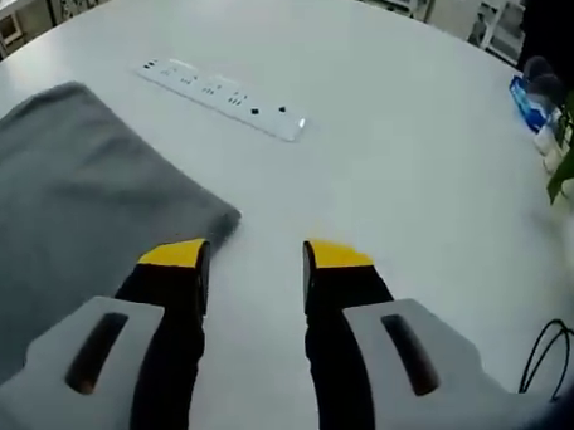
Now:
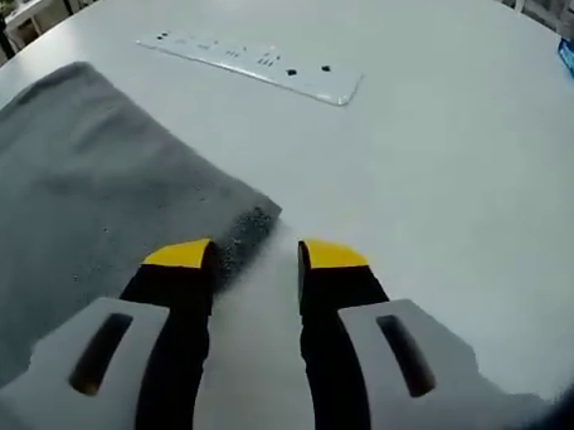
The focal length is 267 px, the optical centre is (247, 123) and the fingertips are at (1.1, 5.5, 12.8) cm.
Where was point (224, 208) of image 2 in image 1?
[204, 213]
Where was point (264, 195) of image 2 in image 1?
[233, 207]
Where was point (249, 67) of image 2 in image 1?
[222, 104]
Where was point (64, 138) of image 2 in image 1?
[66, 155]
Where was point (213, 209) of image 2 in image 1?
[196, 213]
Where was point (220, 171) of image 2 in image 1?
[199, 186]
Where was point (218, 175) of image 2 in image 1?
[198, 189]
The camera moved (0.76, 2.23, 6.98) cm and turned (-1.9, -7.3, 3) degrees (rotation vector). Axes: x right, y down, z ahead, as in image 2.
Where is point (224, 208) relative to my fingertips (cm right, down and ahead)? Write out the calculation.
In image 1: (204, 213)
Lens distortion: too large to triangulate
Depth ≈ 15.0 cm
Right of the camera = (x - centre x) × depth / focal length = (224 - 247) × 15.0 / 267 = -1.3 cm
Down from the camera = (y - centre y) × depth / focal length = (208 - 123) × 15.0 / 267 = 4.8 cm
Offset = (right, down, depth) - fingertips = (-1.3, 4.8, 15.0) - (1.1, 5.5, 12.8) = (-2.4, -0.7, 2.2) cm
If I closed now, would that point be between the fingertips? no
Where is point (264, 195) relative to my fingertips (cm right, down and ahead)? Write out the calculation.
In image 1: (233, 207)
Lens distortion: small
Corrected for the turn = (233, 207) rotated by (1.9, 7.3, -3) degrees = (271, 197)
Parallax in x = 271 - 264 = 7 px, too small to triangulate
Depth ≈ 15.5 cm
Right of the camera = (x - centre x) × depth / focal length = (264 - 247) × 15.5 / 267 = 1.0 cm
Down from the camera = (y - centre y) × depth / focal length = (195 - 123) × 15.5 / 267 = 4.2 cm
Offset = (right, down, depth) - fingertips = (1.0, 4.2, 15.5) - (1.1, 5.5, 12.8) = (-0.1, -1.3, 2.7) cm
If I closed now, would that point be between the fingertips? no
